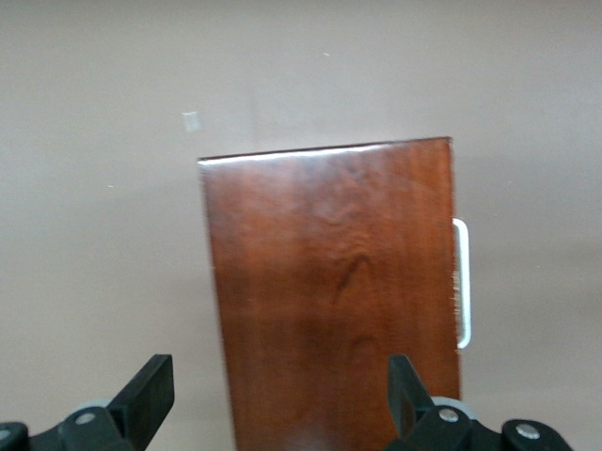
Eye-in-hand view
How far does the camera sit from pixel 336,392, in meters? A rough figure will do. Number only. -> 0.40
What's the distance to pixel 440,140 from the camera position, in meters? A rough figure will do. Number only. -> 0.37
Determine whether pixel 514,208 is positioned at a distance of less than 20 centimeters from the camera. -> no
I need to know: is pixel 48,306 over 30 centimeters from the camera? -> yes
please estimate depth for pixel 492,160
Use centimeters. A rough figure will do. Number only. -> 58
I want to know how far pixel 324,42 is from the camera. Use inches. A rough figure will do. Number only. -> 22
